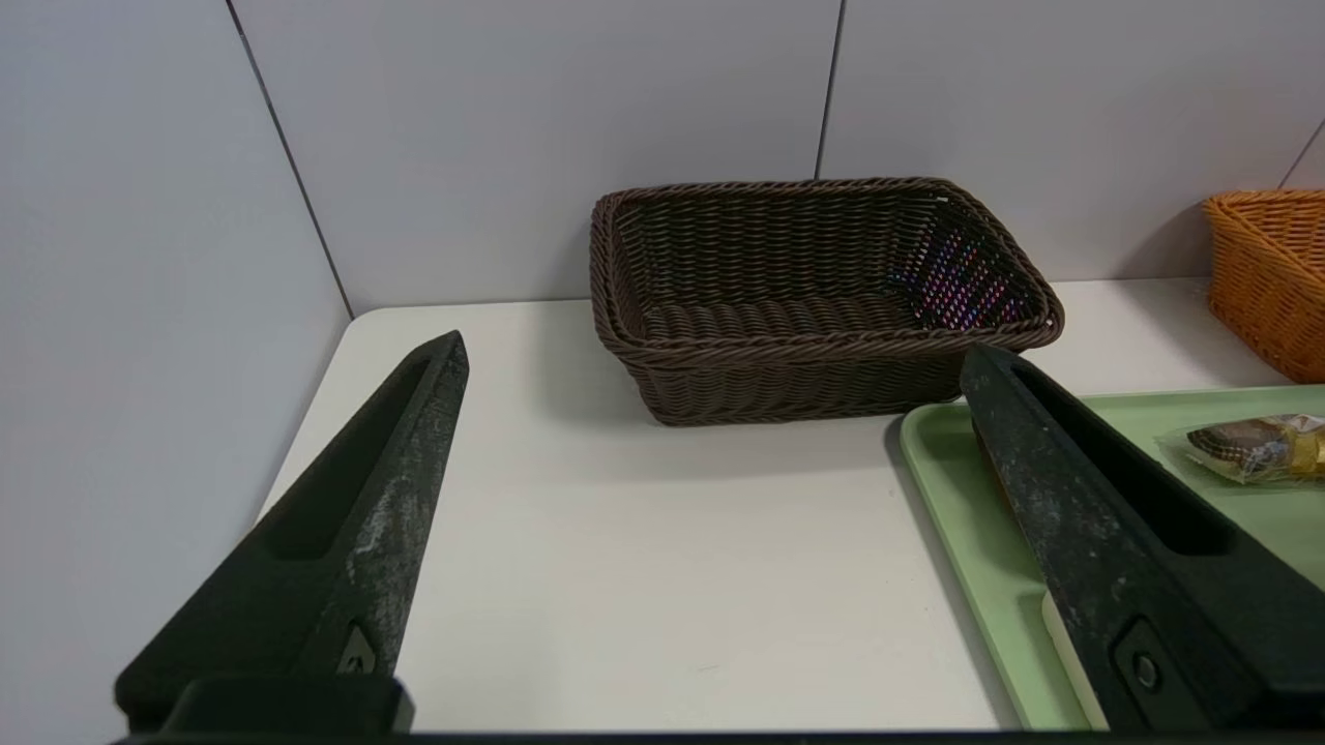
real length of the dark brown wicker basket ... 30 cm.
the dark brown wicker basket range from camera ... 58 cm.
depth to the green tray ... 42 cm.
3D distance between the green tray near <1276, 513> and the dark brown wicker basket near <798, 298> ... 35 cm.
